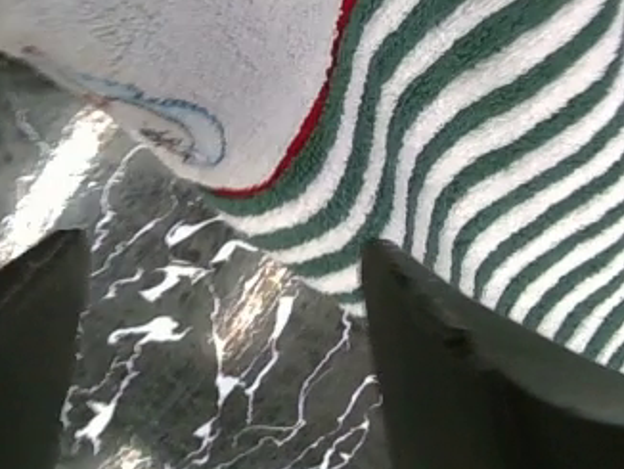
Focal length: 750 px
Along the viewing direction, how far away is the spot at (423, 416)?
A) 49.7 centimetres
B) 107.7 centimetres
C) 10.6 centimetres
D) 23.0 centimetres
C) 10.6 centimetres

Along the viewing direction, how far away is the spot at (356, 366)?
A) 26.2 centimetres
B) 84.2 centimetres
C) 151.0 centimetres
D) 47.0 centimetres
A) 26.2 centimetres

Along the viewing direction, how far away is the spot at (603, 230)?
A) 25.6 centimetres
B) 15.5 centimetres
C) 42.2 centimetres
A) 25.6 centimetres

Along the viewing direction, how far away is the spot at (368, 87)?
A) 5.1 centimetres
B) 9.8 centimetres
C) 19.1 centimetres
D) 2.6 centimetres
C) 19.1 centimetres

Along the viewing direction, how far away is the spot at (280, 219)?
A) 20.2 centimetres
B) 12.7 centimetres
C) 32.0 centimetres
A) 20.2 centimetres

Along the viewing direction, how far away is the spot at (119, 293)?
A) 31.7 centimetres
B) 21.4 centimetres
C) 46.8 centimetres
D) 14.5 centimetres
B) 21.4 centimetres

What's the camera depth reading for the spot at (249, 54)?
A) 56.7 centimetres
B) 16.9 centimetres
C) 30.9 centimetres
B) 16.9 centimetres

